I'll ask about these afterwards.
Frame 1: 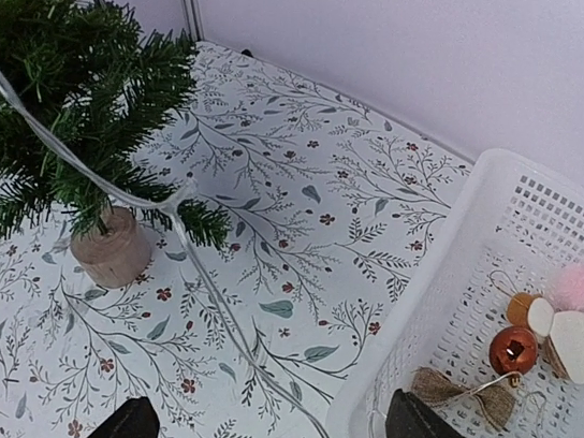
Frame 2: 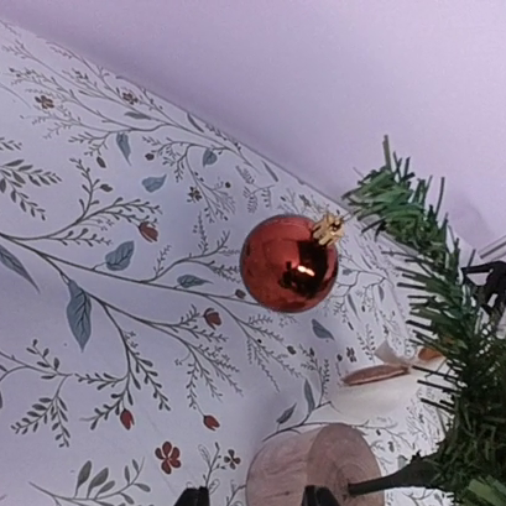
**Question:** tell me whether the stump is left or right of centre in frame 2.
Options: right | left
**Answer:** right

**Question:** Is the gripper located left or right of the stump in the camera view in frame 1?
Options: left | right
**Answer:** right

